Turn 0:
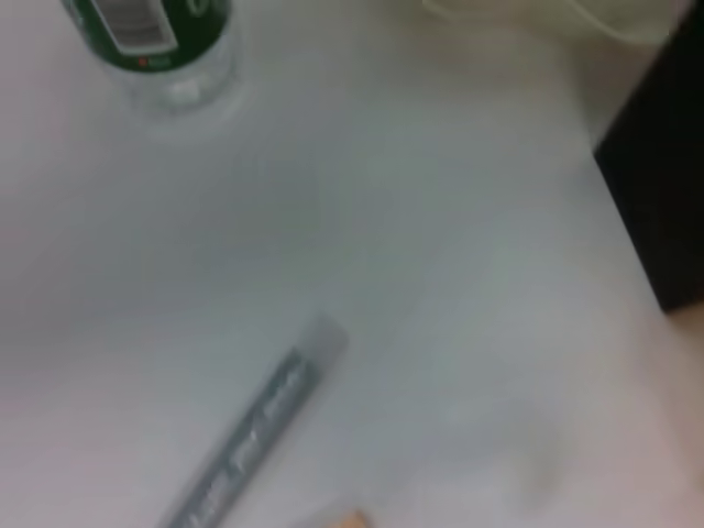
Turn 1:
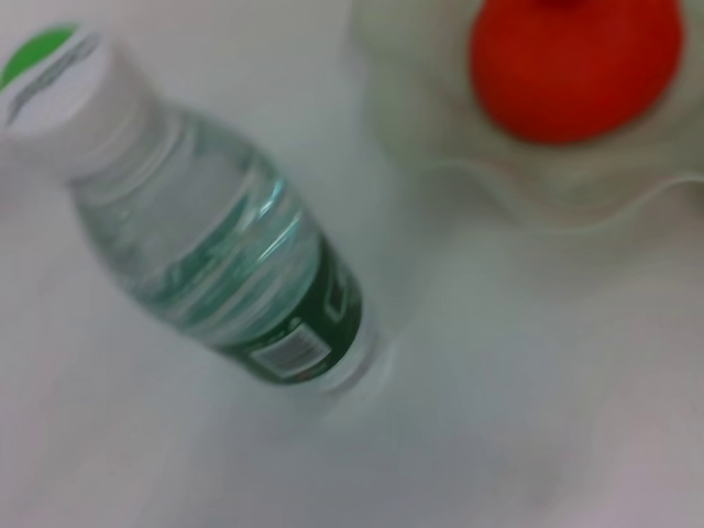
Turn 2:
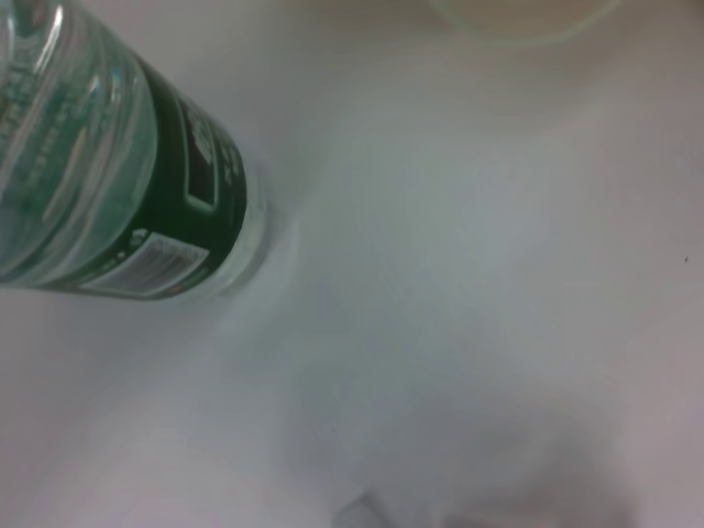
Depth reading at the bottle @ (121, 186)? 128 mm
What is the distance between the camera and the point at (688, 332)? 190 mm
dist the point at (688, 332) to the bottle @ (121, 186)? 155 mm
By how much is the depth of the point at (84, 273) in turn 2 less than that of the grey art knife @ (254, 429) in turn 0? 90 mm
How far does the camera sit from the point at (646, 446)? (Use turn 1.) 244 mm
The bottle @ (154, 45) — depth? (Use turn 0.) 237 mm
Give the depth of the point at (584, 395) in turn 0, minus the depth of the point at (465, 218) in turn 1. -58 mm
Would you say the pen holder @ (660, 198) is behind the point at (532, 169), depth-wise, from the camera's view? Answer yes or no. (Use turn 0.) no
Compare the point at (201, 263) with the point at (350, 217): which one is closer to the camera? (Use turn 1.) the point at (201, 263)
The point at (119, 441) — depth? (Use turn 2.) 215 mm
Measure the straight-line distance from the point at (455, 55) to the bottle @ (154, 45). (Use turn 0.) 126 mm
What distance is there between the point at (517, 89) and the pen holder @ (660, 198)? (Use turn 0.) 81 mm
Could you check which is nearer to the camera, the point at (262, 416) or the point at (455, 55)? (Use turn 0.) the point at (262, 416)
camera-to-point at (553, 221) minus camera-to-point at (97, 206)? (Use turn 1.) 81 mm
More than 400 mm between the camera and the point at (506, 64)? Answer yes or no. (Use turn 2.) no
